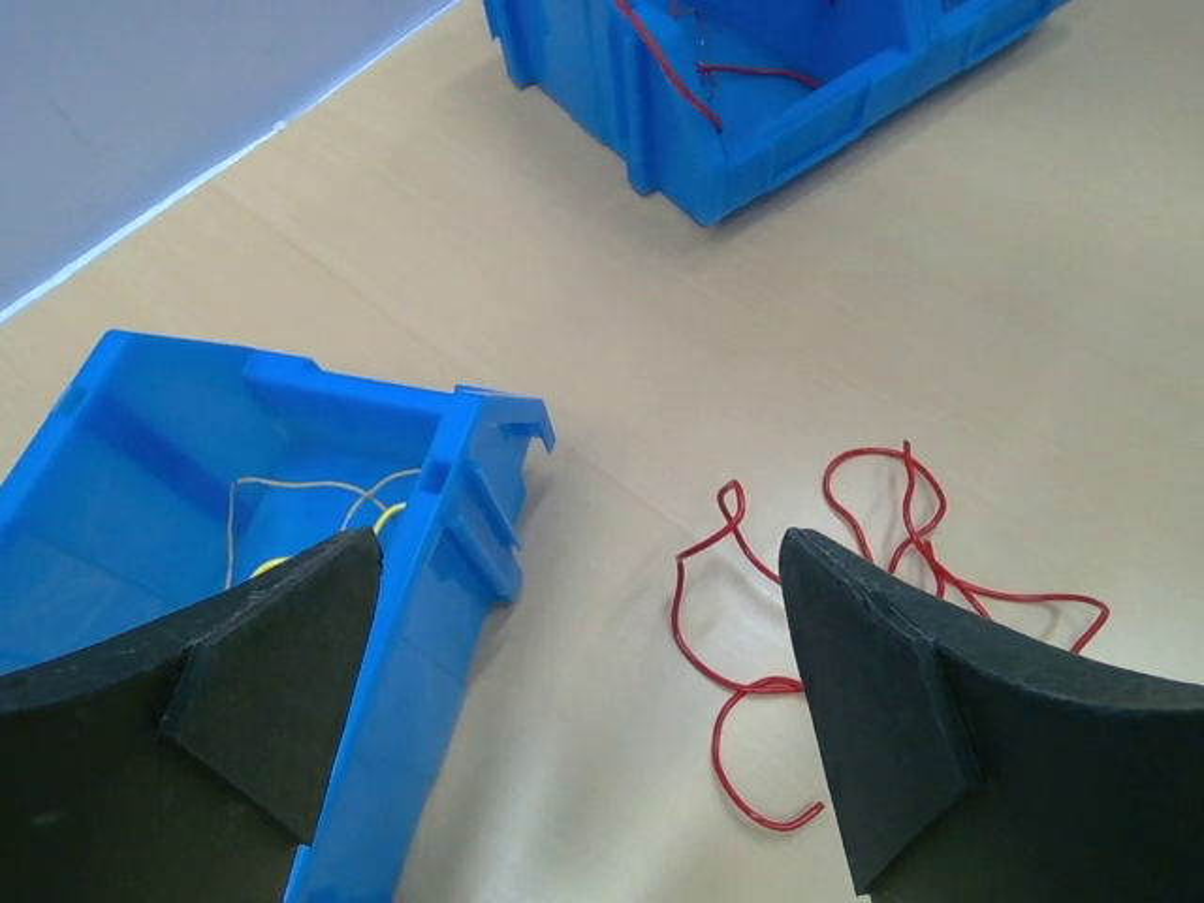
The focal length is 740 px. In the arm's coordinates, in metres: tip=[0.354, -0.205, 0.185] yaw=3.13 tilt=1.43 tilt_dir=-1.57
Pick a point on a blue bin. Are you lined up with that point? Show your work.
Blue bin: pixel (115, 499)
Going straight down, the gripper lands at: (642, 718)
Gap right in the picture ≈ -0.193 m
Gap up in the picture ≈ 0.069 m
Picture right, in the arm's axes = (cos(yaw), sin(yaw)) = (cos(3.13), sin(3.13)) = (-1.000, 0.012)
Picture up, in the arm's axes = (-sin(yaw), cos(yaw)) = (-0.012, -1.000)
Move = gap right × picture right + gap up × picture up = -0.193 × (-1.000, 0.012) + 0.069 × (-0.012, -1.000) = (0.192, -0.071) m
Target = tip + move = (0.354, -0.205) + (0.192, -0.071) = (0.546, -0.276) m
Length of the move = √(0.192² + (-0.071)²) = 0.205 m
Lined up (within 0.02 m)? 0.205 ≥ 0.02, so no
